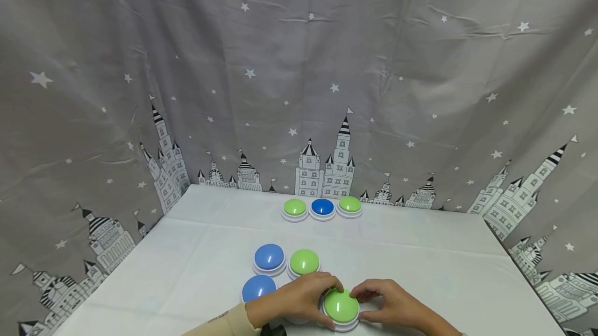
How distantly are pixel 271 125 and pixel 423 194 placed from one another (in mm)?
526

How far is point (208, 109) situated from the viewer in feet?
2.088

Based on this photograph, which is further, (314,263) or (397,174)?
(397,174)

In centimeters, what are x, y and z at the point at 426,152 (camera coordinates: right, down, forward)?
(32.0, -4.8, 61.4)

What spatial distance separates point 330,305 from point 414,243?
312 mm

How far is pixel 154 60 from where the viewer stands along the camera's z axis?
57.5 cm

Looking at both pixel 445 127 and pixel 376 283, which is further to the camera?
pixel 445 127

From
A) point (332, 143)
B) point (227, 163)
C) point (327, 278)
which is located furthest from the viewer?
point (227, 163)

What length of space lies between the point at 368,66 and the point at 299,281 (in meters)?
0.559

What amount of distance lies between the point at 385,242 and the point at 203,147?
2.119 feet

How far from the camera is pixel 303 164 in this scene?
28.33 inches

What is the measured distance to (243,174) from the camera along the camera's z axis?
2.500 feet

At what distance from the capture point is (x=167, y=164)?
70.8 centimetres

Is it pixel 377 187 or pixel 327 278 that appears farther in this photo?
pixel 377 187

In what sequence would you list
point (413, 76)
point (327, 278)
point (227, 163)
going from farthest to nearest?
point (227, 163) → point (413, 76) → point (327, 278)

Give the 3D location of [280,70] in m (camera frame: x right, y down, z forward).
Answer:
(-0.072, -0.274, 0.565)

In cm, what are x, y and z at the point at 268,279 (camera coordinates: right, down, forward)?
(-8.8, 27.4, 49.7)

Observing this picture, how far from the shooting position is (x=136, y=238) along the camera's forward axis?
59.5 centimetres

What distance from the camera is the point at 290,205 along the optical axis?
699mm

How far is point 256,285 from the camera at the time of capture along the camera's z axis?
491 mm

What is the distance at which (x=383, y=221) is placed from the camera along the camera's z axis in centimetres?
69.6

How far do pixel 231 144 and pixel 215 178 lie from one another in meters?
0.191

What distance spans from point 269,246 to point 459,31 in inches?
27.68
